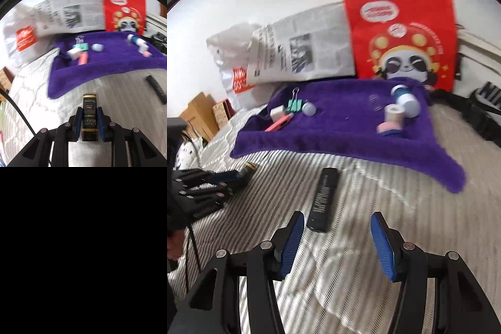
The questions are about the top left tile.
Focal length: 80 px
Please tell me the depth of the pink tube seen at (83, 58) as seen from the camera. 7.5 inches
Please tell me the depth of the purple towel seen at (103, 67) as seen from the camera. 5.8 inches
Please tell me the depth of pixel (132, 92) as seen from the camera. 5.3 inches
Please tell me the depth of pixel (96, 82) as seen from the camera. 6.4 inches
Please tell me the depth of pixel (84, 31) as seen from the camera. 10.3 inches
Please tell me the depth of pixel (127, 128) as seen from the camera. 3.9 inches
